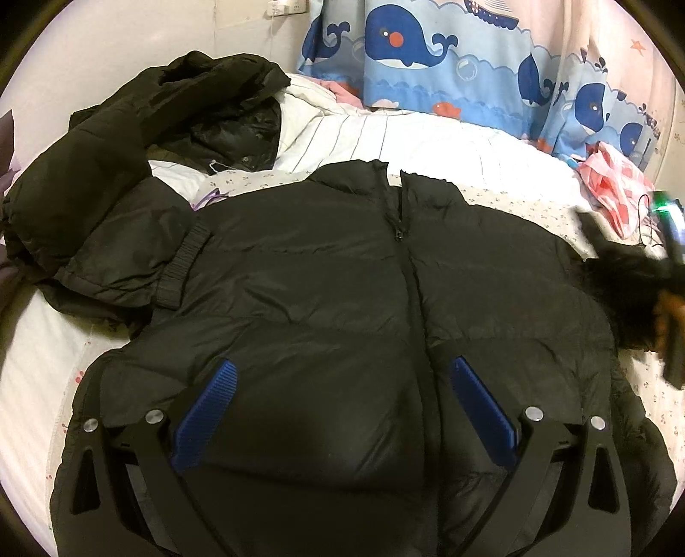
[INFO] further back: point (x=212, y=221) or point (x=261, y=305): point (x=212, y=221)
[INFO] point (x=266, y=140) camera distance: 0.466 m
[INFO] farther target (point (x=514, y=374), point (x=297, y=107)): point (x=297, y=107)
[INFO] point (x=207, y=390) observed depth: 0.082 m
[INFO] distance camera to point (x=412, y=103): 0.664 m
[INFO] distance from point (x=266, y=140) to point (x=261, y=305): 0.432 m
